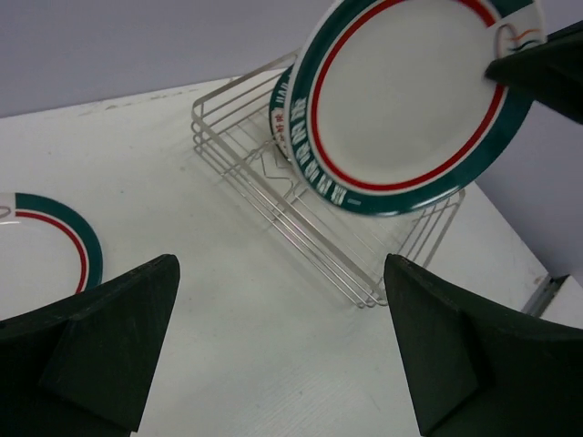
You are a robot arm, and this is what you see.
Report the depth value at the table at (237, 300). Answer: Around 49 centimeters.
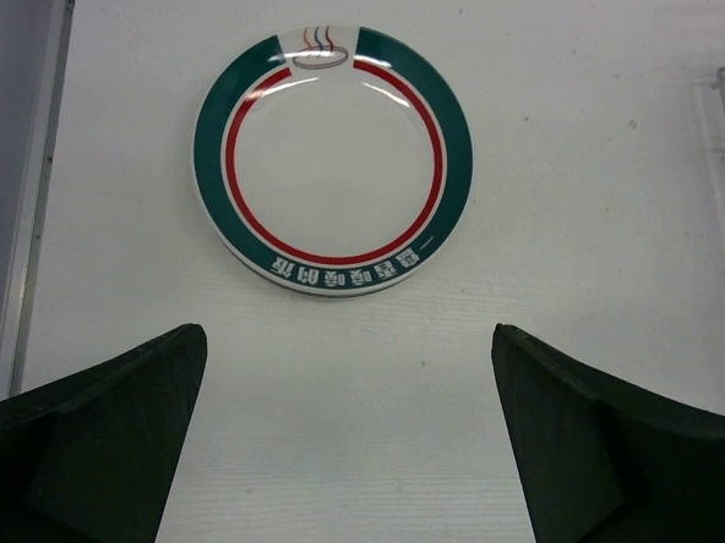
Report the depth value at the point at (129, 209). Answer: Around 35 centimeters.
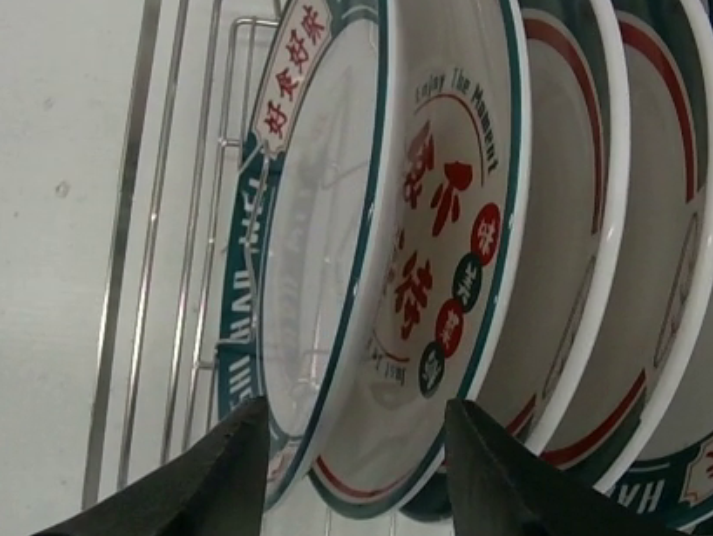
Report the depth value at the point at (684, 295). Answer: Around 16 centimeters.
